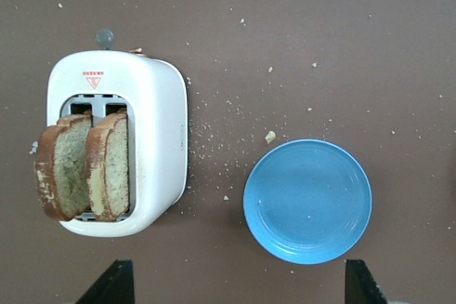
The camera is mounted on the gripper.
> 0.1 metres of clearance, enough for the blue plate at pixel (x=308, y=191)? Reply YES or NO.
NO.
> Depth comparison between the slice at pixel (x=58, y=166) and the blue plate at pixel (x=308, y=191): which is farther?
The blue plate.
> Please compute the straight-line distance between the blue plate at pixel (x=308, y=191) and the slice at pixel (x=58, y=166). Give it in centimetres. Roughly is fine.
35 centimetres.
